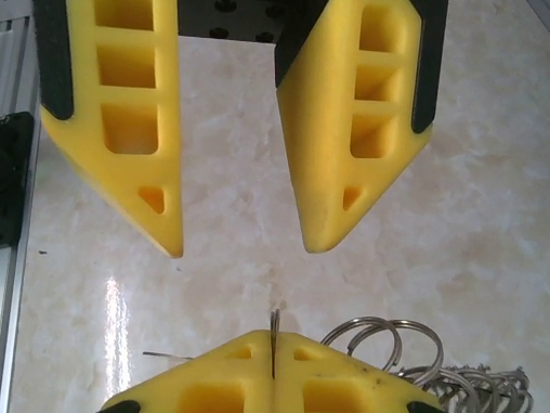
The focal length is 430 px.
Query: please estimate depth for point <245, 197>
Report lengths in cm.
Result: About 49.5 cm.
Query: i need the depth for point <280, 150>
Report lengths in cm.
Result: About 52.1 cm.
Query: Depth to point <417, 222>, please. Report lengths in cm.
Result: About 46.2 cm.
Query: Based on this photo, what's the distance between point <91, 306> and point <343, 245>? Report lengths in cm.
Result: About 27.6 cm.
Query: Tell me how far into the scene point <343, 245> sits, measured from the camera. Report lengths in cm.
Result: About 45.8 cm.
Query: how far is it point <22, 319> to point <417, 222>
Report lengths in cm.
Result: About 43.6 cm.
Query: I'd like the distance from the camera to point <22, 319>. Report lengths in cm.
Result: About 45.2 cm.
